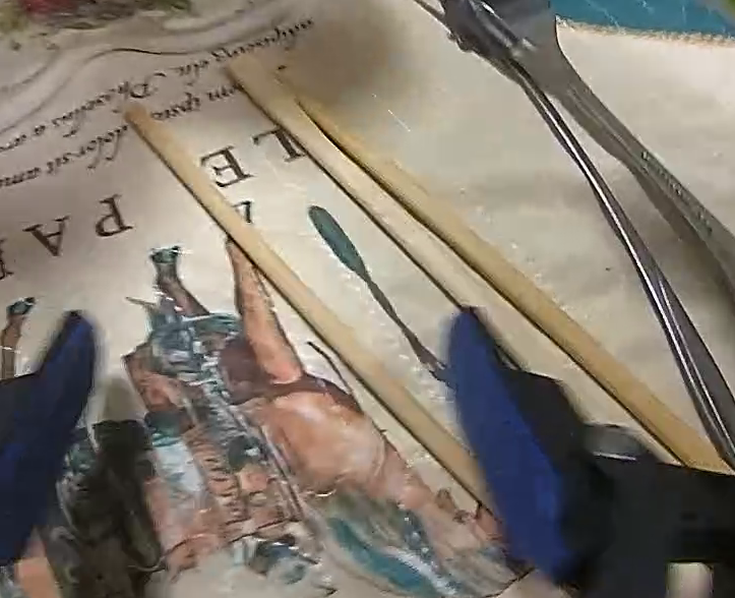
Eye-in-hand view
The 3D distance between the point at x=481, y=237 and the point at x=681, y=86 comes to 95 mm.
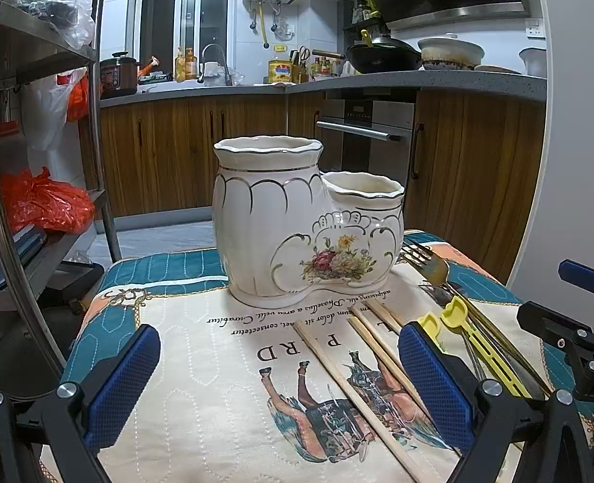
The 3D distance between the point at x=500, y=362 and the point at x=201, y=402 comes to 216 mm.
